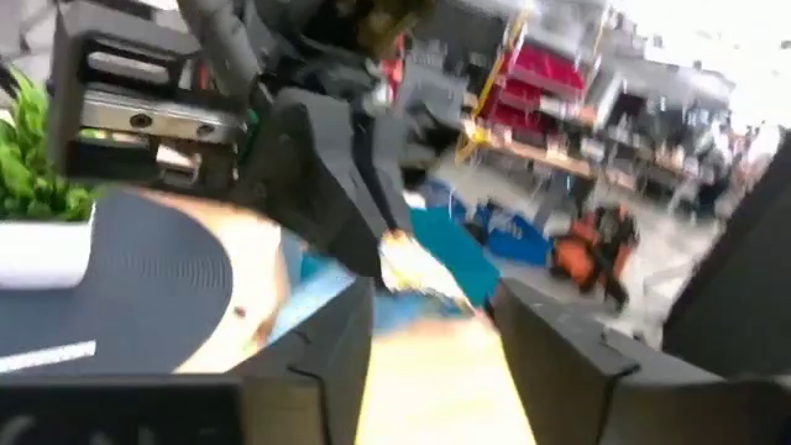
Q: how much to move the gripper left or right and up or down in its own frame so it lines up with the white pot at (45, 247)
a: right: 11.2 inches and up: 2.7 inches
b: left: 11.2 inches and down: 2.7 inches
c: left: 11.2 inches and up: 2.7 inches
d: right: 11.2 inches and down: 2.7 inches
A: b
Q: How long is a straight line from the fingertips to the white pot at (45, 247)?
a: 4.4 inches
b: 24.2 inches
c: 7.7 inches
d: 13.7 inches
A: d
